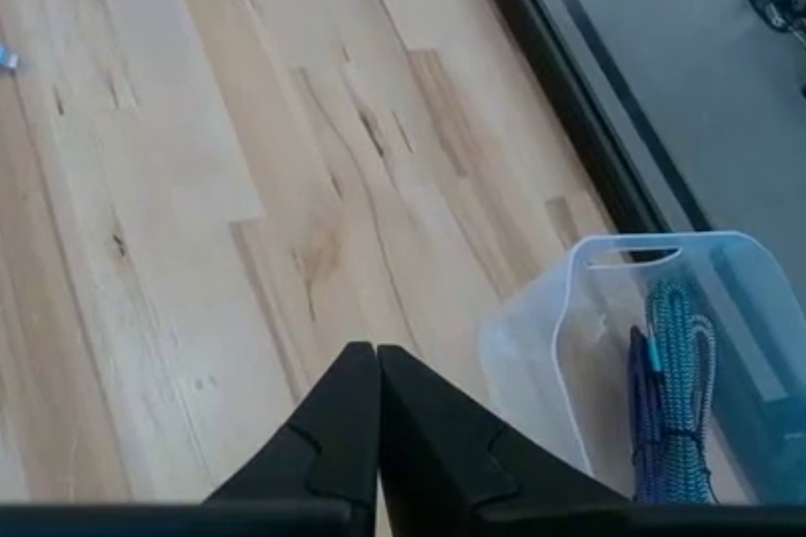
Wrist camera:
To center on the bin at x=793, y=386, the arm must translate right.
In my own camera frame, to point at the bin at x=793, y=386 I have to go down.
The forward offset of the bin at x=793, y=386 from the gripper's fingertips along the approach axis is 7.6 inches.
